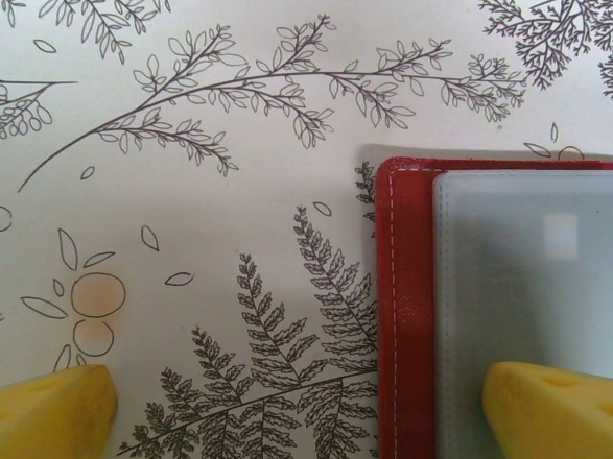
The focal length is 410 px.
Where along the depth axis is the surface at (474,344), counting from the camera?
9.4 centimetres.

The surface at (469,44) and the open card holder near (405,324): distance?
7.6 centimetres.

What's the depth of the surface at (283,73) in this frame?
10.4 centimetres.

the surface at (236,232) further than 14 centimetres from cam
Nope.

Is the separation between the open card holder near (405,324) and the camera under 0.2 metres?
Yep.

